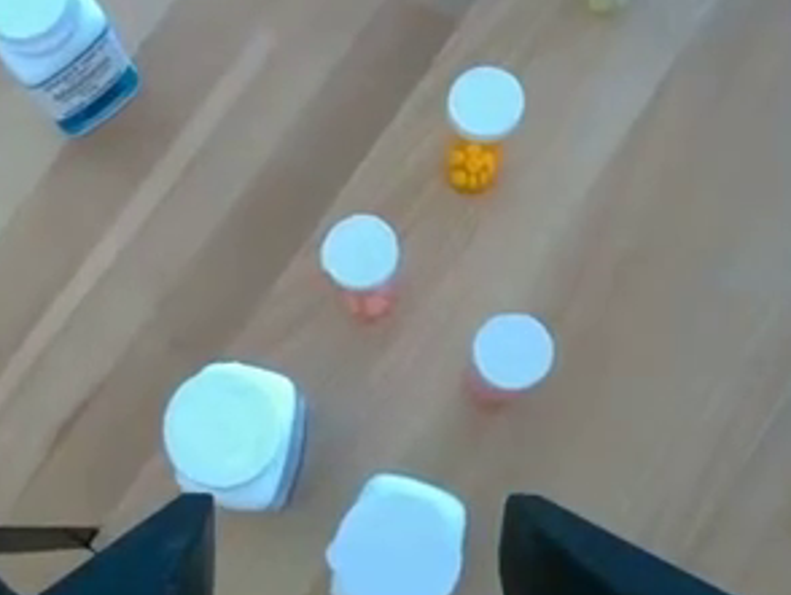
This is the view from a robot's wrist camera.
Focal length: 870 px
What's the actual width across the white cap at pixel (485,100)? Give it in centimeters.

2.7 cm.

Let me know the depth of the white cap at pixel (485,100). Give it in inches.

12.3 in.

